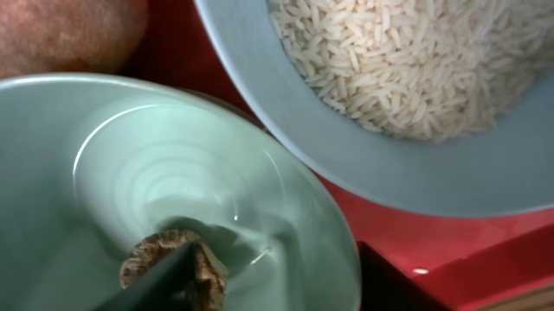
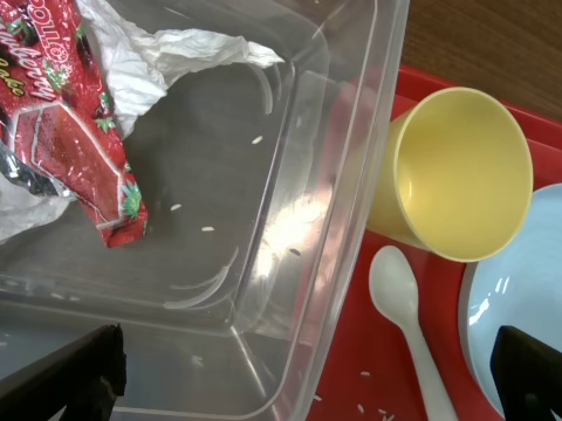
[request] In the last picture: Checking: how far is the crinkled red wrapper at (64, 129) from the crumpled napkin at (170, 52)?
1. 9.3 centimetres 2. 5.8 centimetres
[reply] 2
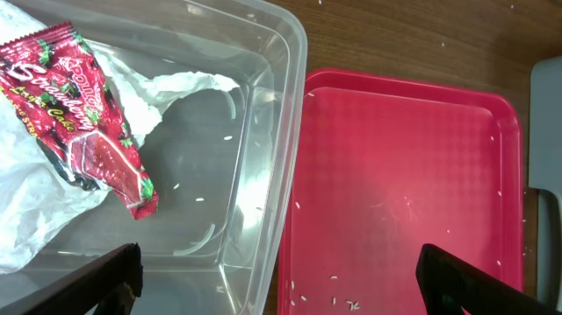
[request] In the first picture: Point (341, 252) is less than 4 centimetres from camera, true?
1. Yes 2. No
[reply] 2
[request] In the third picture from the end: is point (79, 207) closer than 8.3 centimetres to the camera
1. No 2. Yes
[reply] 1
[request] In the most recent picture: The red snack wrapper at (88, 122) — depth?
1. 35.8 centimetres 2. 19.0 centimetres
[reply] 2
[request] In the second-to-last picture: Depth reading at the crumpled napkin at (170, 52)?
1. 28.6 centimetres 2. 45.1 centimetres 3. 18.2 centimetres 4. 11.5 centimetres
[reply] 3
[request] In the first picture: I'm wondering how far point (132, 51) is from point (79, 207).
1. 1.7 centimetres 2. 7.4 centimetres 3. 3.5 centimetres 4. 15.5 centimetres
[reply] 2
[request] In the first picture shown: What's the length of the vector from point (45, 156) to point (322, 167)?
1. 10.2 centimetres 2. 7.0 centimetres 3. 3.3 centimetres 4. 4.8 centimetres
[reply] 1
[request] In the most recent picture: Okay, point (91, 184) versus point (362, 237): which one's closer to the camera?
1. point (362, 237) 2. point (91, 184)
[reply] 2
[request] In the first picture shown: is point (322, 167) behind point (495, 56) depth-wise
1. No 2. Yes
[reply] 1
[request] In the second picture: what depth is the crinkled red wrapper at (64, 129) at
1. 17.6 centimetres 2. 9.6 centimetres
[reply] 1
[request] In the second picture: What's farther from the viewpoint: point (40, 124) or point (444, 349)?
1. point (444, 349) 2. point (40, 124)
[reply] 1
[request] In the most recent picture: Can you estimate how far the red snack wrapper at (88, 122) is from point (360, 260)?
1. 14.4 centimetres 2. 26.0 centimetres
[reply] 2
